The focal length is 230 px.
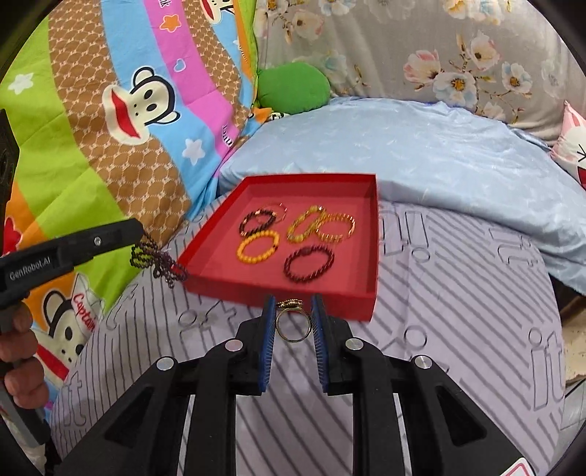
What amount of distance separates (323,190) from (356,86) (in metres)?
0.85

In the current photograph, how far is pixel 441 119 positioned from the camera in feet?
2.06

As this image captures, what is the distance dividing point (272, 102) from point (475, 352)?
1006 millimetres

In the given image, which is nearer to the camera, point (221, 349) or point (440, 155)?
point (221, 349)

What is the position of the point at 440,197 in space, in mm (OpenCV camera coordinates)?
(243, -82, 314)

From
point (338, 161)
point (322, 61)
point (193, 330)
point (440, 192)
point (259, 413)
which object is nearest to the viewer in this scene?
point (259, 413)

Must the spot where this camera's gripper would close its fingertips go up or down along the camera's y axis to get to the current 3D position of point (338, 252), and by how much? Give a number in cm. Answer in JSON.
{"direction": "up", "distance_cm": 2.9}

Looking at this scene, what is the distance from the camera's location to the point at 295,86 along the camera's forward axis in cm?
80.8

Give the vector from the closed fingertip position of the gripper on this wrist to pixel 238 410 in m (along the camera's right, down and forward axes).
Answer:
(-0.054, 0.119, 0.040)

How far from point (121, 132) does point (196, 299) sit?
37.8cm

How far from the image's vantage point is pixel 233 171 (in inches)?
19.22

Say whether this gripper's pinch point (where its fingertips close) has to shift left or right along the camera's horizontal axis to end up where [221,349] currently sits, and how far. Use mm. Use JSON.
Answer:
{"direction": "left", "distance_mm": 26}

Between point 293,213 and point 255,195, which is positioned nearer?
point 293,213

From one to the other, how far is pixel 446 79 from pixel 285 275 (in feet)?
3.55

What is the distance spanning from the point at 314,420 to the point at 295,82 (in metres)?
1.08

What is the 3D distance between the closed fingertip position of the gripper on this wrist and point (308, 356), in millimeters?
103

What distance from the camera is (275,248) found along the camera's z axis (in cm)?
32.0

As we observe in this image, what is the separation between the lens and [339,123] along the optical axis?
641 mm

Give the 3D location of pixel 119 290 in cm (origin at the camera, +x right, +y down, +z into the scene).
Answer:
(-30.7, 7.7, 30.8)

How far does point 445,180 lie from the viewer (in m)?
0.33

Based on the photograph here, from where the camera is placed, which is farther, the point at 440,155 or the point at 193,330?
the point at 440,155

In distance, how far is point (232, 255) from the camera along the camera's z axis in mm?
329

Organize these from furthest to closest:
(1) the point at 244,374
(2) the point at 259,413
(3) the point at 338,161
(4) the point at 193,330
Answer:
(3) the point at 338,161, (4) the point at 193,330, (2) the point at 259,413, (1) the point at 244,374

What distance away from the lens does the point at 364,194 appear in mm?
375

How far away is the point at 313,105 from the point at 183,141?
2.225 ft

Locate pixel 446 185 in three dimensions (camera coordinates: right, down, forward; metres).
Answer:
(0.265, -0.106, 0.321)

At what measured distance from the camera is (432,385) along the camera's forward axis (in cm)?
4.9
